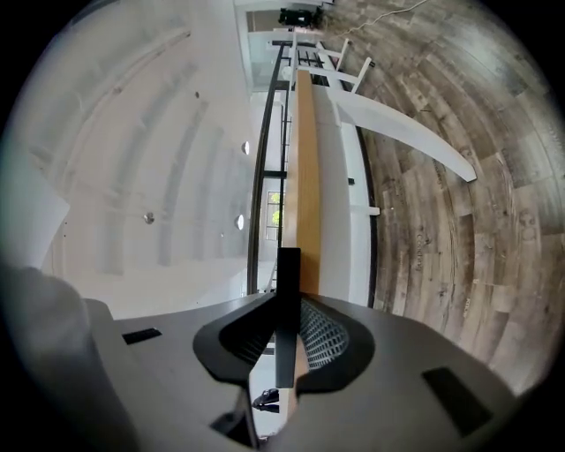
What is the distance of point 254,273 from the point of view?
3.429 ft
